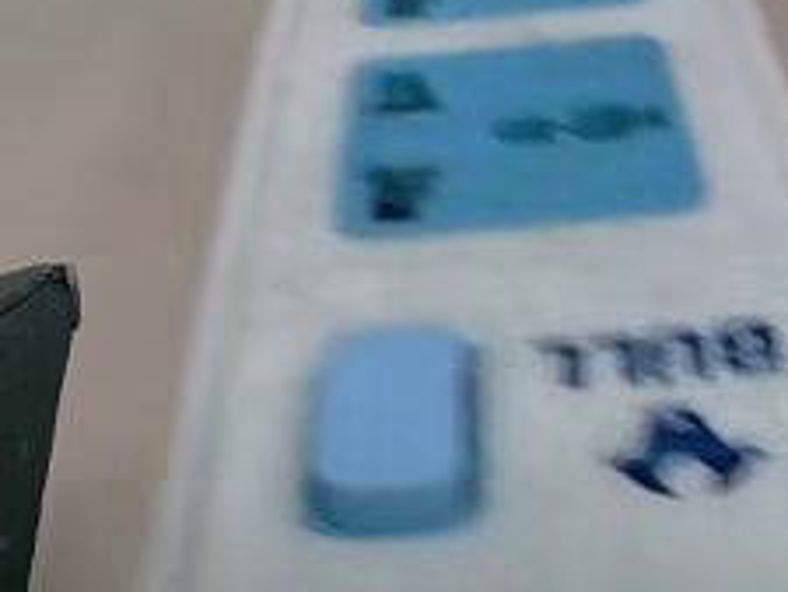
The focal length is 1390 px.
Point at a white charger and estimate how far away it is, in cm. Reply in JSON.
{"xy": [576, 586], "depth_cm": 8.6}
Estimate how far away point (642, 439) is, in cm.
9.5
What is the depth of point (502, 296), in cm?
11.1
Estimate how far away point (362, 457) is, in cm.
9.3
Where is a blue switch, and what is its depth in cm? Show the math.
Position in the image: (397, 390)
Edge pixels: (309, 430), (474, 430)
Size in the image = 474 - 309 = 165 px
Physical size ≈ 1.1 cm
Depth = focal length × physical size / size in the image = 1390 × 1.1 / 165 = 9.3 cm
